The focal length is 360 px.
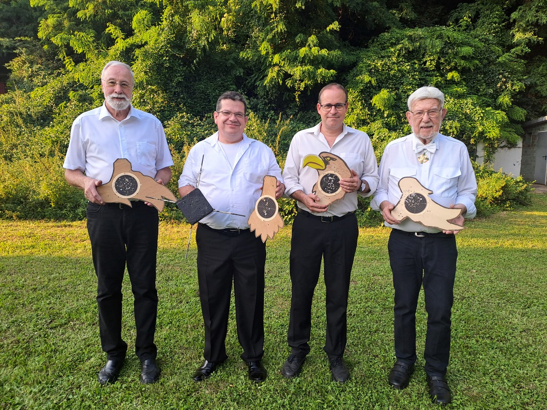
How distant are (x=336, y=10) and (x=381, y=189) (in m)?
12.9

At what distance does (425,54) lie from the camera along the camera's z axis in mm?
12281

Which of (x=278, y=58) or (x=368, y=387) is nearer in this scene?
(x=368, y=387)

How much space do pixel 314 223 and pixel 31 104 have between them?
13948 mm

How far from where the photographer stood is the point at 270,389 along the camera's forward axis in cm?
276

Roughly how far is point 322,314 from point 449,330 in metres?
1.57

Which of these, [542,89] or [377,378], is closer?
[377,378]

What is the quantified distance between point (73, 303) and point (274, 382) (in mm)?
2694

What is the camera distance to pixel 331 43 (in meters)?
12.3

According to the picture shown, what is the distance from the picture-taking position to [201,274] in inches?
110

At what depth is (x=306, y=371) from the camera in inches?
117

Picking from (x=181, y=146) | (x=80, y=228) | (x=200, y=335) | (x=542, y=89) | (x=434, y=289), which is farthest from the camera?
(x=542, y=89)

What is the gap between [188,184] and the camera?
110 inches

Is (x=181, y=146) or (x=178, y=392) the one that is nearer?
(x=178, y=392)

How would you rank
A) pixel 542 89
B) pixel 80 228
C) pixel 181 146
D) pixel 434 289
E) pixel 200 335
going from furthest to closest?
pixel 542 89
pixel 181 146
pixel 80 228
pixel 200 335
pixel 434 289

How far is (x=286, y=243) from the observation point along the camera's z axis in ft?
21.8

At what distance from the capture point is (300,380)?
9.37 ft

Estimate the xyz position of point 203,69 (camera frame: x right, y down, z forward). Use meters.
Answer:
(-2.53, -4.92, 12.90)

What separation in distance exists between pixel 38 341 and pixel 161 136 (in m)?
2.27

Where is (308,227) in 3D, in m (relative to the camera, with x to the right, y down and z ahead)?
(0.27, 0.17, 2.81)

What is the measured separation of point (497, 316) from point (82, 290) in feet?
16.2

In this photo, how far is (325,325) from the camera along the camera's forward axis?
3.82 m

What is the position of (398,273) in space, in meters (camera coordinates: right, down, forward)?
(0.97, 0.53, 2.77)
